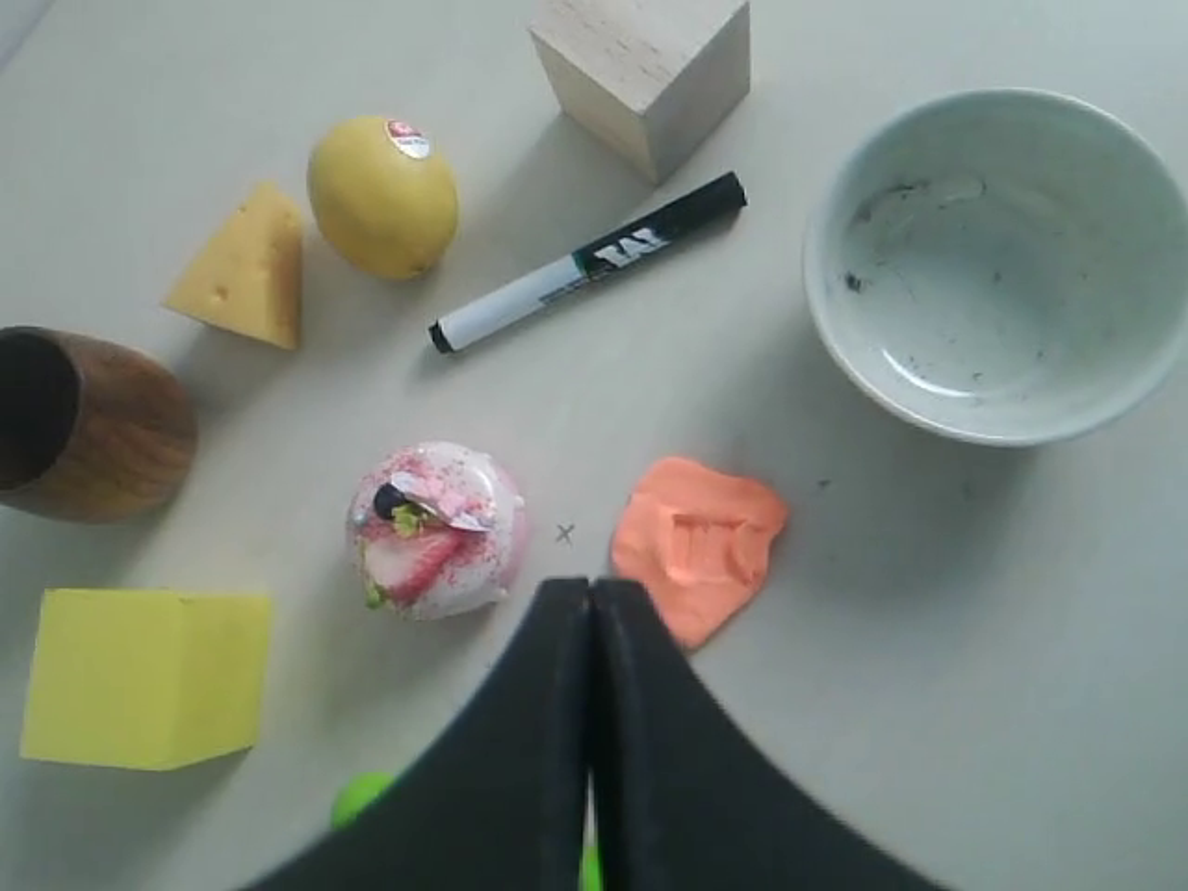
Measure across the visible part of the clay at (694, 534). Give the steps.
Real span ≈ 6.4 cm
Opposite edges: (641, 481), (755, 595)
Apparent span = √((755 − 641)² + (595 − 481)²) = 161 px
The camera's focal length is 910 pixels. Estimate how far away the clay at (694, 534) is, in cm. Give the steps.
Distance from the camera = focal length × real span / apparent span = 910 × 6.4 / 161 = 36.2 cm
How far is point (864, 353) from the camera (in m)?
0.328
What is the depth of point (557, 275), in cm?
38.7
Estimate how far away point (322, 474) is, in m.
0.404
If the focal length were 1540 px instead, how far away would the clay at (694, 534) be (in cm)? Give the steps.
Distance from the camera = focal length × real span / apparent span = 1540 × 6.4 / 161 = 61.2 cm
